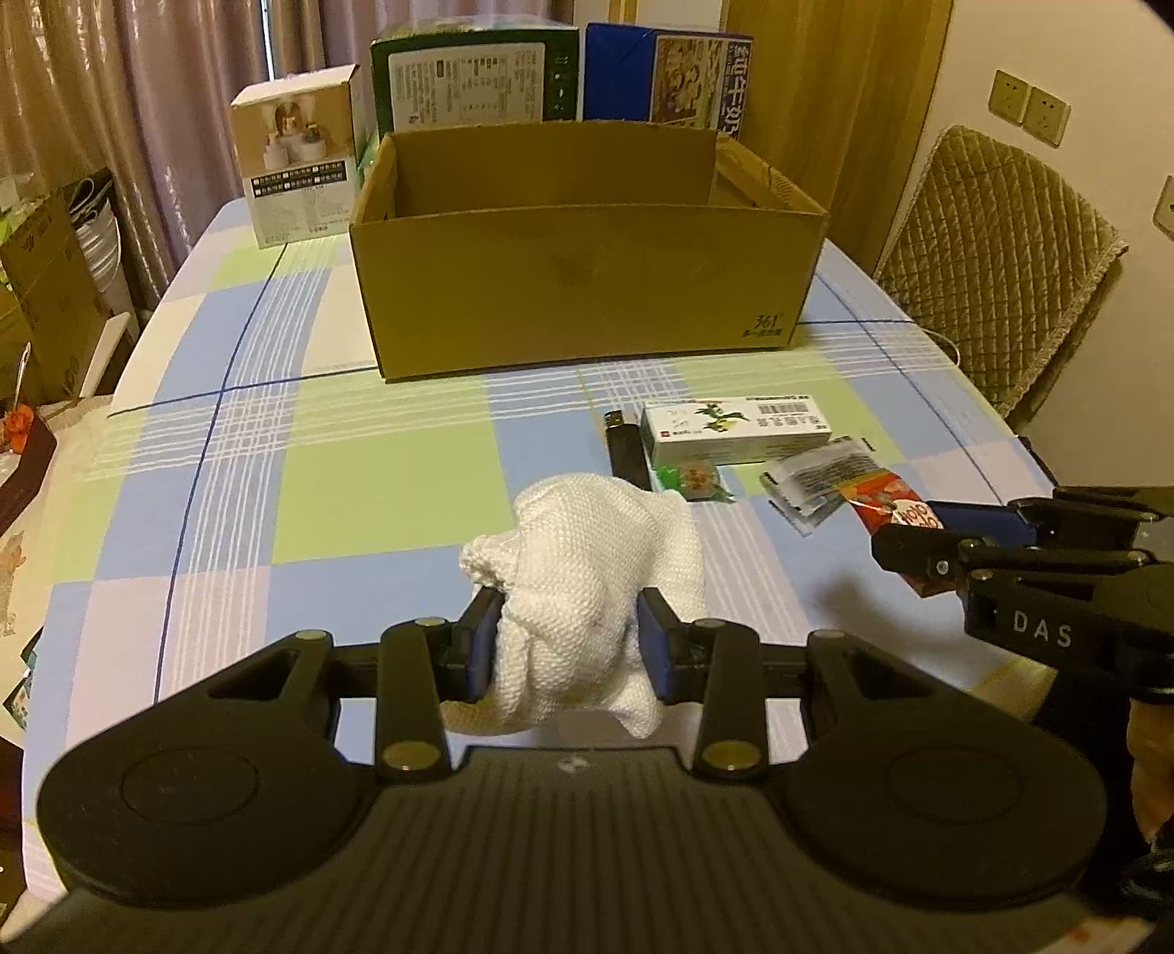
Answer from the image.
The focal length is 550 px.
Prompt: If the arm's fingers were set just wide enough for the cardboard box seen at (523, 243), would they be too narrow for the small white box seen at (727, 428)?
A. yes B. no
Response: B

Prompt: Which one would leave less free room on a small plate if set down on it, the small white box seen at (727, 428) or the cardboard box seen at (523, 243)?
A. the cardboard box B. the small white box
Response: A

